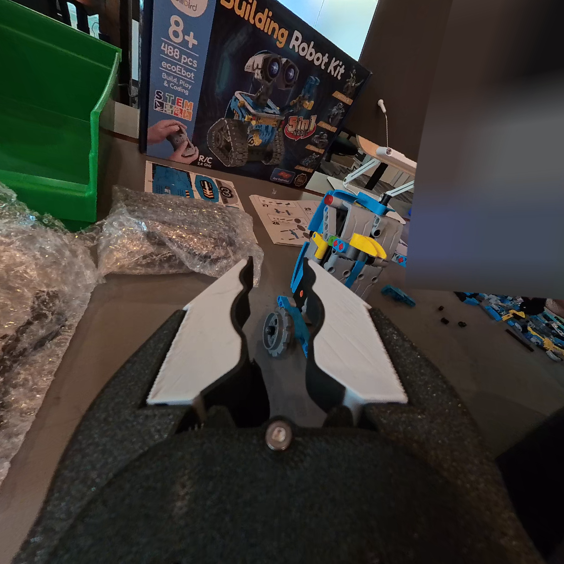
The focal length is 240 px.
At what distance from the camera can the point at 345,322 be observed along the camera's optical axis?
8.7 centimetres

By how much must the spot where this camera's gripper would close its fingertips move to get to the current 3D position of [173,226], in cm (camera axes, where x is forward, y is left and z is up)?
(4.2, 8.9, 3.2)

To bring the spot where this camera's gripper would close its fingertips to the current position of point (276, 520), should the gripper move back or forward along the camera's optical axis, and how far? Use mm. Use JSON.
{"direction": "back", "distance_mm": 112}

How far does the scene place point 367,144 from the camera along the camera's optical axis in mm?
493

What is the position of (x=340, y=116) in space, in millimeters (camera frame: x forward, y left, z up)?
(428, -105, 299)

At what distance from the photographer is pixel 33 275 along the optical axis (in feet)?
0.45

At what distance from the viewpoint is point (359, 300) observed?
0.323ft

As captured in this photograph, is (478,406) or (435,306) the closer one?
(478,406)

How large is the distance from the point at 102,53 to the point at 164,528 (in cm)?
47.5

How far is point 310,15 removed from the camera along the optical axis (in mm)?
2855

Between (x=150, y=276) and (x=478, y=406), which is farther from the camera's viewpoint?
(x=478, y=406)

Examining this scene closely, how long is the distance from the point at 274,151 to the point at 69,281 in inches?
15.26

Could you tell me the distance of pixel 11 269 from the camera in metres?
0.13

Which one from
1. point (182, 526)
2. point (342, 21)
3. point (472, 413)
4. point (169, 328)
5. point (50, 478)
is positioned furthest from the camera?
point (342, 21)

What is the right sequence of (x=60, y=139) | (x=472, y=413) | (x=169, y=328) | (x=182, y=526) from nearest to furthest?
(x=182, y=526) < (x=169, y=328) < (x=472, y=413) < (x=60, y=139)

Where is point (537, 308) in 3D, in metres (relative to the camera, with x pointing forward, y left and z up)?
(0.514, -0.556, -0.058)

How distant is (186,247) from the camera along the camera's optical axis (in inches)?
7.78

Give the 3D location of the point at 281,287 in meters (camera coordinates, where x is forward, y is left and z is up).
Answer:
(0.268, 0.001, -0.006)

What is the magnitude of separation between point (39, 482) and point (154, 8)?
1.325 feet

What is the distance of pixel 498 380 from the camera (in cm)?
30.7

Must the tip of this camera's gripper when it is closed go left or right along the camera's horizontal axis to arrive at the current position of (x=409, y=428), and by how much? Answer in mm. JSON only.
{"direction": "right", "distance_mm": 31}

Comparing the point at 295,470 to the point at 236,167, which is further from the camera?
the point at 236,167

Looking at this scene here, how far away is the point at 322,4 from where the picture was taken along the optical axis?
279.9 cm

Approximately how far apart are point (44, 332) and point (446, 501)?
19.1 cm

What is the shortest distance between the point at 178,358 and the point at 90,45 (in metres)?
0.44

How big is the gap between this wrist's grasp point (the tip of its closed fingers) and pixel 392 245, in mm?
107

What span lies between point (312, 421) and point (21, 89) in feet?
1.70
